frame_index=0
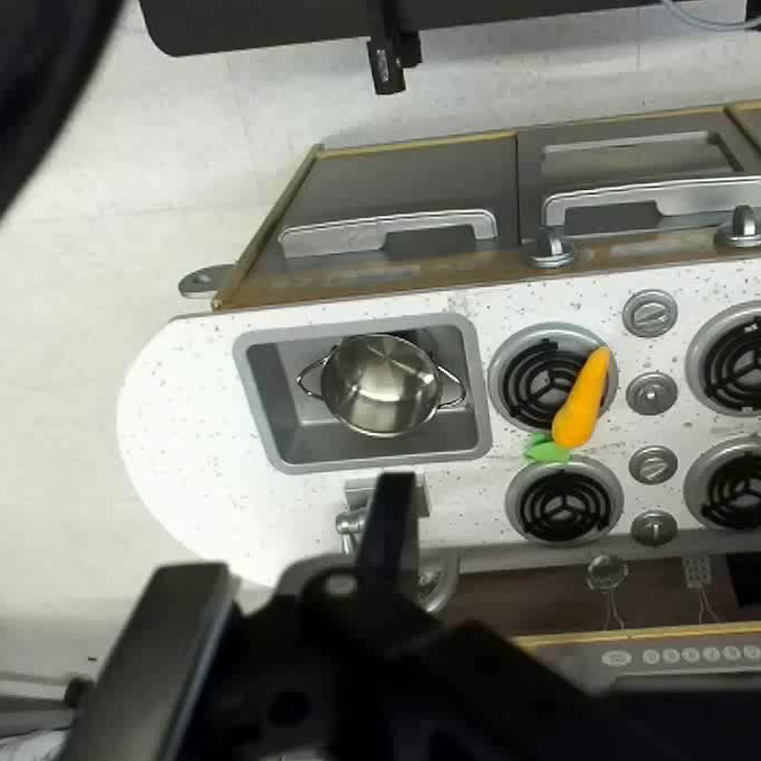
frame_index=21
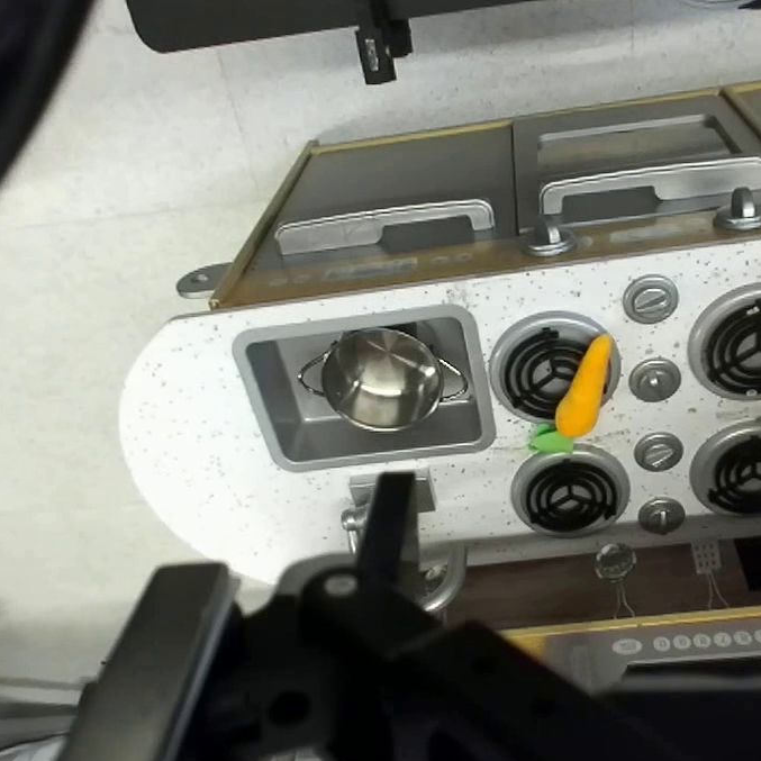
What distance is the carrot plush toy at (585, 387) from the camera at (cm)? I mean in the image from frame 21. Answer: 84.3
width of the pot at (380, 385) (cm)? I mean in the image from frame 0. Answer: 12.9
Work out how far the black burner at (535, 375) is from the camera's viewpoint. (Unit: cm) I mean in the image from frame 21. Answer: 85.3
